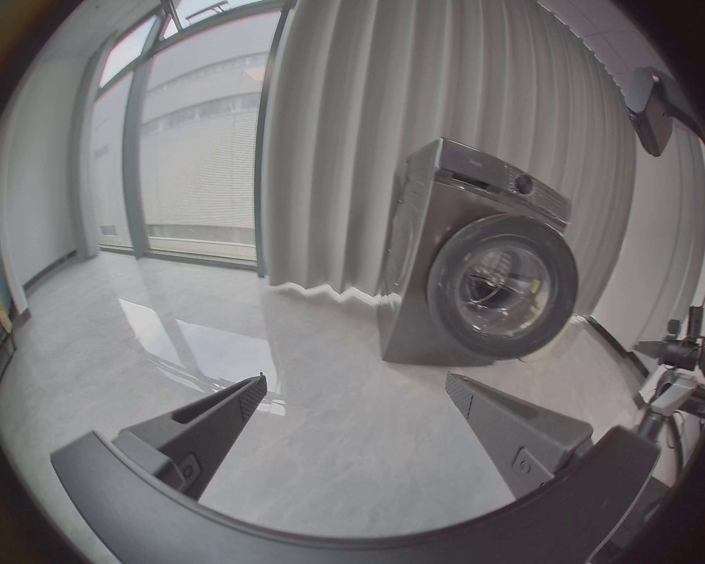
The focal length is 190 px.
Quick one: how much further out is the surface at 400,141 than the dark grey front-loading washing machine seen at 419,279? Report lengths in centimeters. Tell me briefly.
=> Something like 19.5 cm.
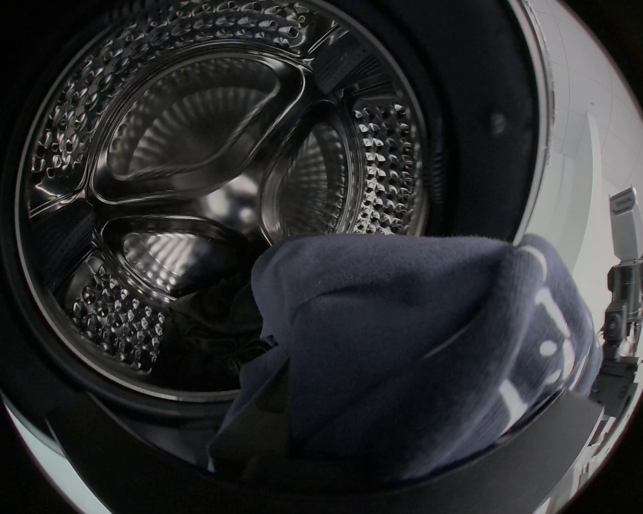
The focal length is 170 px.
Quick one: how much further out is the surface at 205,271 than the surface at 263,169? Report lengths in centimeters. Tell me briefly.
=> Something like 5.0 cm.
